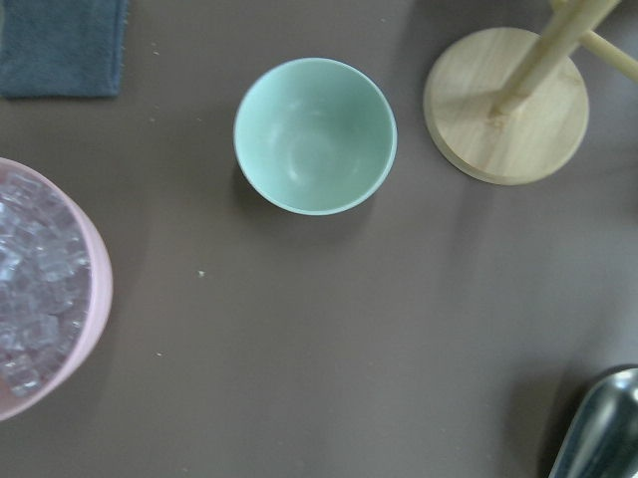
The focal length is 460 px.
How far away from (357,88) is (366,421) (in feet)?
0.957

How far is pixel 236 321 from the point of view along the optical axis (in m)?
0.423

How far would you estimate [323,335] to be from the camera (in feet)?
1.373

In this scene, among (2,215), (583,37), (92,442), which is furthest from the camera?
(92,442)

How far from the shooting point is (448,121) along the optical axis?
43.0 cm

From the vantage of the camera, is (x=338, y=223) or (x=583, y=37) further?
(x=338, y=223)

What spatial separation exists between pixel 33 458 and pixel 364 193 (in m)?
0.379

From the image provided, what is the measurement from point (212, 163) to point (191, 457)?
26.9 centimetres

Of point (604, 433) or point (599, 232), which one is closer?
point (604, 433)

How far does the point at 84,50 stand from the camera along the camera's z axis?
0.451 meters

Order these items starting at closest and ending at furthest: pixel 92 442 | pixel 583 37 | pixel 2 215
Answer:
pixel 583 37, pixel 2 215, pixel 92 442

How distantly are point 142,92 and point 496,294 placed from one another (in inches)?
15.37

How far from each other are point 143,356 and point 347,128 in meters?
0.280

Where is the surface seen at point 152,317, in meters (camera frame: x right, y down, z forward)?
(-0.155, 0.074, 0.426)

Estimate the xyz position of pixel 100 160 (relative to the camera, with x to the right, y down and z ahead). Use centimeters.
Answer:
(-21.4, -7.5, 44.7)

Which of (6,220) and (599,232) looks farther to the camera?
(599,232)

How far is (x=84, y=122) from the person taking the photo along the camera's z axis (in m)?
0.453

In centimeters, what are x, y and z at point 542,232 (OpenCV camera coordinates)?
(20.5, -0.5, 42.5)

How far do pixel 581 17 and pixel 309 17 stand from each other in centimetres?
26.0

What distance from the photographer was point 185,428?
41.2 centimetres

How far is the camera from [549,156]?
0.424 m

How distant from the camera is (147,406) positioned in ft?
1.363

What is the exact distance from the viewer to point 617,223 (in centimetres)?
42.3
